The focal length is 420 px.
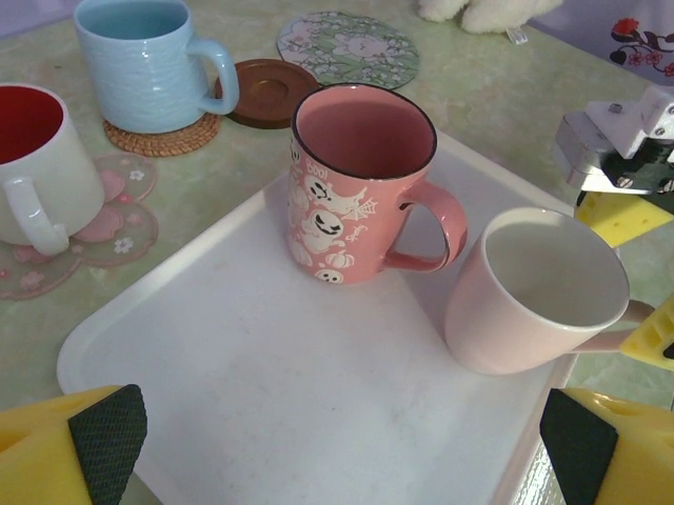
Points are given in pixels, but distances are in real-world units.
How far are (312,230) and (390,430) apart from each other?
13.6 cm

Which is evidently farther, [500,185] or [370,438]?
[500,185]

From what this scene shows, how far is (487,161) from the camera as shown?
407mm

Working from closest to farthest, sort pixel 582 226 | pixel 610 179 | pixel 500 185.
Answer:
pixel 610 179 → pixel 582 226 → pixel 500 185

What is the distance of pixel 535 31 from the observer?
0.618 m

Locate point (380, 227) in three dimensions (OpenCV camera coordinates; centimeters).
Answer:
(2.7, -1.5, 25.6)

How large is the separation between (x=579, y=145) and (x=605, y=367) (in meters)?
0.193

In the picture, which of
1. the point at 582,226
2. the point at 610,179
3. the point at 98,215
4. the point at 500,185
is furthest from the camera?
the point at 500,185

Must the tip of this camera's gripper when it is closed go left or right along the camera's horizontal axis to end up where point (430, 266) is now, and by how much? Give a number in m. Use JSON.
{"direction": "right", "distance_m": 0.057}

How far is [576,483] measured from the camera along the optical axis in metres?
0.081

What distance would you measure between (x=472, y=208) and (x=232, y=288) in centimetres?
22.4

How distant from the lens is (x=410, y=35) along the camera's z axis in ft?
1.829

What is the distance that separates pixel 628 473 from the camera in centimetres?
6.7

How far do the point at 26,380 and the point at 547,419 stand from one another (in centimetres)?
28.9

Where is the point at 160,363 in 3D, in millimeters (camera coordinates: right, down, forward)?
(-113, 72, 265)

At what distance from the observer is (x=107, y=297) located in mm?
290

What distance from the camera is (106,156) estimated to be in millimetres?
363

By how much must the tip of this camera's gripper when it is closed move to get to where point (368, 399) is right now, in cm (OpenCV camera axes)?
(1.9, 6.6, 17.4)

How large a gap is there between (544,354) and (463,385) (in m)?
0.071

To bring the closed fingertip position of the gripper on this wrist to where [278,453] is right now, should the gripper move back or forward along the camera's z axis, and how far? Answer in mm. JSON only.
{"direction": "forward", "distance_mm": 148}

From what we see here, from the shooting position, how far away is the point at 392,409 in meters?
0.267

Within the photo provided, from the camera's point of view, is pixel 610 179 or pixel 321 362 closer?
pixel 610 179

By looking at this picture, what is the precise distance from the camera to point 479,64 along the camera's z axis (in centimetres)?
53.7

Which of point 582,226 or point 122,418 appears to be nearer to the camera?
point 122,418

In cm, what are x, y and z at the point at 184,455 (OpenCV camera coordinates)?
(-8.8, 11.7, 23.7)

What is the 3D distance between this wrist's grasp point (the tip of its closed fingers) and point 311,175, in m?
0.157

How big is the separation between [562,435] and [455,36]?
1.990 ft
